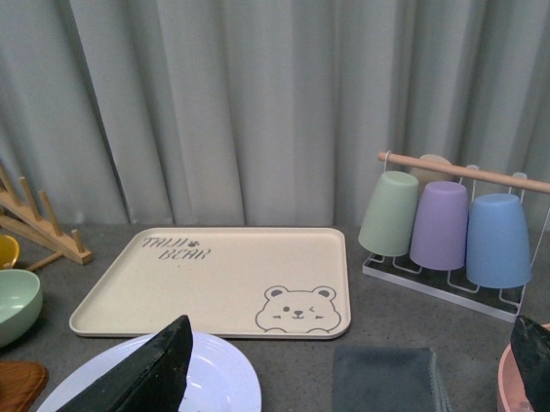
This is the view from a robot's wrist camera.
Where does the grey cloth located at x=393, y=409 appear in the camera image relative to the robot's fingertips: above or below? In the camera image, the grey cloth located at x=393, y=409 is below the robot's fingertips.
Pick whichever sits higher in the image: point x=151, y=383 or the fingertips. In the image, the fingertips appear higher than point x=151, y=383.
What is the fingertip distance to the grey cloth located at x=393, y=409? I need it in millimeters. Around 346 mm to the grey cloth located at x=393, y=409.
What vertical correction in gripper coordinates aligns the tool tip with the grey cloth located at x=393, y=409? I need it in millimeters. The TCP, moving up or down in the end effector's frame to center on the grey cloth located at x=393, y=409, needs to go 284 mm down.
